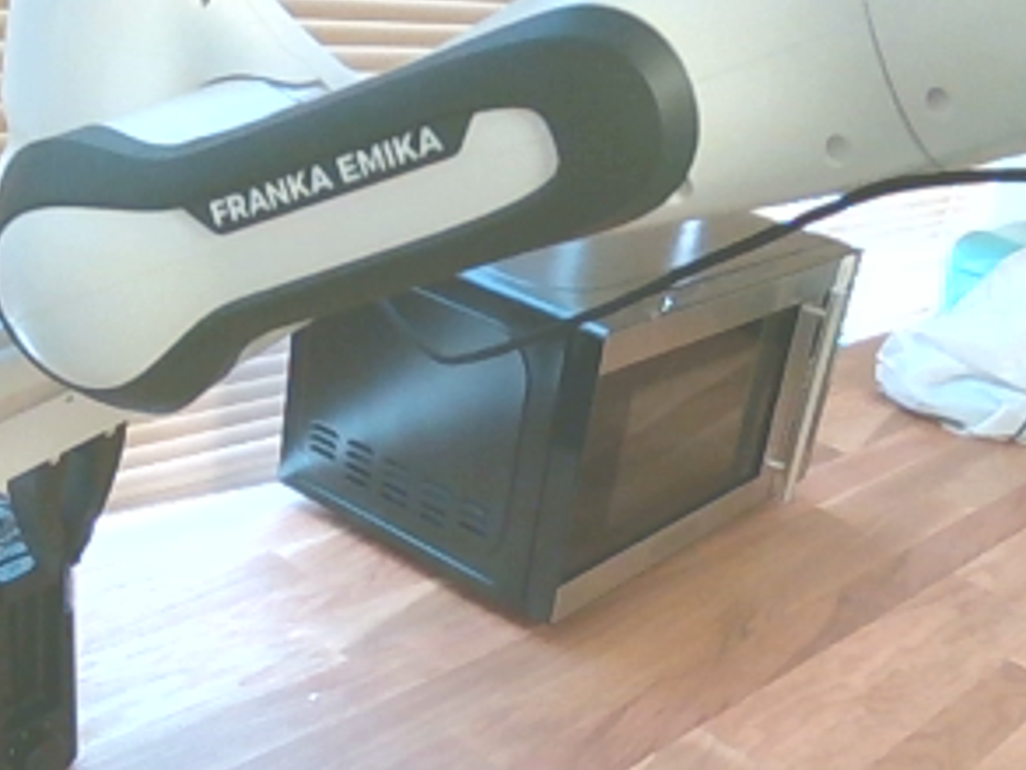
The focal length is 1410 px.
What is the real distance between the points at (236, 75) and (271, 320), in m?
0.132
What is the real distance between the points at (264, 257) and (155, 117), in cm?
8.9
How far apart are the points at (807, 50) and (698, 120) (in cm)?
3.4
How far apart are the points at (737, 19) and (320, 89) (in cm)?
19.9
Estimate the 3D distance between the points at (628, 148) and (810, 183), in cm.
6.2
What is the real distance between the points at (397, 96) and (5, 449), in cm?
31.0
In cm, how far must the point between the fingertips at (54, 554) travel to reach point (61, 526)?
3.9
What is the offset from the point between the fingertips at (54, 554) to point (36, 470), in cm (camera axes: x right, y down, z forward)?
1.7, -4.3, -7.8
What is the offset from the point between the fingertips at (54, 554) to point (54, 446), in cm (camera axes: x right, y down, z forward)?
3.0, -5.5, -9.2
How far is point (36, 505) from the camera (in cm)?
68.9
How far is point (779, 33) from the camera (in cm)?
37.6
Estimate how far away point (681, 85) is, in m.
0.379
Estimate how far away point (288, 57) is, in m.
0.522
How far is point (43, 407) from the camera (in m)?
0.627
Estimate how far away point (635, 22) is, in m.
0.377
